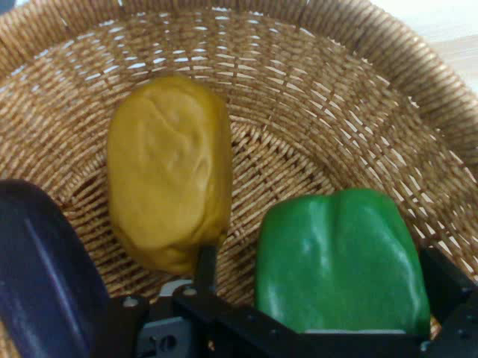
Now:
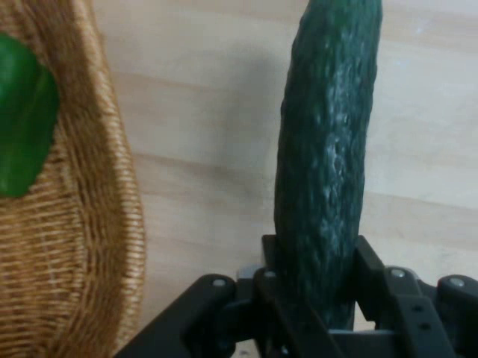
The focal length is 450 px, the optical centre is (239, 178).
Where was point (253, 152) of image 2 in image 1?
out of view
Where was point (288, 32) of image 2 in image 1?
out of view
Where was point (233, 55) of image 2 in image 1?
out of view
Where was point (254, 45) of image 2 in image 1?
out of view
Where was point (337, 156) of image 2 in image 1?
out of view
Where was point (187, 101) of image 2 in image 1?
out of view
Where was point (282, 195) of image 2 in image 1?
out of view
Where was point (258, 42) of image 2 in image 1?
out of view
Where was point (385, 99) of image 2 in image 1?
out of view
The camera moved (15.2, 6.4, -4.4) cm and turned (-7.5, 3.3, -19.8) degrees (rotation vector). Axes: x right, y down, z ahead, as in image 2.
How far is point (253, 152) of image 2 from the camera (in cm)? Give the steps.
Match in image 1: out of view, so can't triangulate
Estimated depth ≈ 27.5 cm
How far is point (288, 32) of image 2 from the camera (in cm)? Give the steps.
Match in image 1: out of view, so can't triangulate
Estimated depth ≈ 28.3 cm
